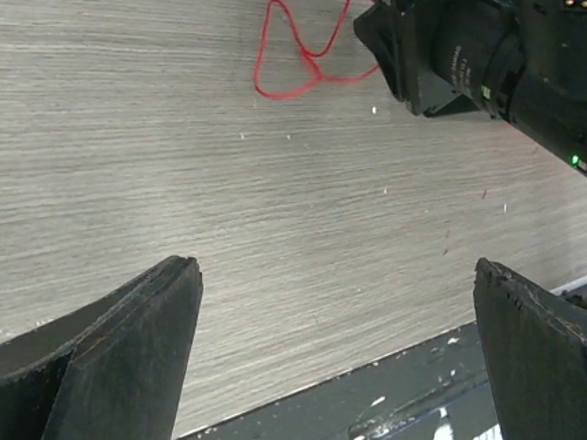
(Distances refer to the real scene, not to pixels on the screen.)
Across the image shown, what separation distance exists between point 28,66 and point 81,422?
0.237m

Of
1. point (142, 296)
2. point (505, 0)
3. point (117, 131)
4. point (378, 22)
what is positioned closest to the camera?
point (142, 296)

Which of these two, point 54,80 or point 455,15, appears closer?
point 455,15

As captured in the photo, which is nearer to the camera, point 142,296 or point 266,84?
point 142,296

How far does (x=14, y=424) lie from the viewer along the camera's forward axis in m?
0.069

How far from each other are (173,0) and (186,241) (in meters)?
0.138

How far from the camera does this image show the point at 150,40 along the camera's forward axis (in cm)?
30.6

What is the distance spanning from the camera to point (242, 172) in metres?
0.342

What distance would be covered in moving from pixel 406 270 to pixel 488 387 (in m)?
0.158

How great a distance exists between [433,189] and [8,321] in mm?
311

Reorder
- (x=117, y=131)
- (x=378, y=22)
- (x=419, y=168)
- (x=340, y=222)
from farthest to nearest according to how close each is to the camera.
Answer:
(x=419, y=168) → (x=340, y=222) → (x=378, y=22) → (x=117, y=131)

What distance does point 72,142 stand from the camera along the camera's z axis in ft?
0.940

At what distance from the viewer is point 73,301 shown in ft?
0.953

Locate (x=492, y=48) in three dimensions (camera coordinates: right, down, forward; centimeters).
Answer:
(9.3, -8.0, 24.0)

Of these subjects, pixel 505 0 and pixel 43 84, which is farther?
pixel 43 84

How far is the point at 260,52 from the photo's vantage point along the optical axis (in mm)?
345

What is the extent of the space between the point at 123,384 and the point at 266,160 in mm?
259

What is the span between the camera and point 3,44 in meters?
0.268

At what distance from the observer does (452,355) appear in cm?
46.1

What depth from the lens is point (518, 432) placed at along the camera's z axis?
4.27 inches

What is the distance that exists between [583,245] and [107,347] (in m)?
0.610

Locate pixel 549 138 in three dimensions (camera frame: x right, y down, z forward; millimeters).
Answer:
(114, -36, 229)

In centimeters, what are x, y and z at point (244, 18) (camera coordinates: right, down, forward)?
(-3.0, -12.6, 33.7)
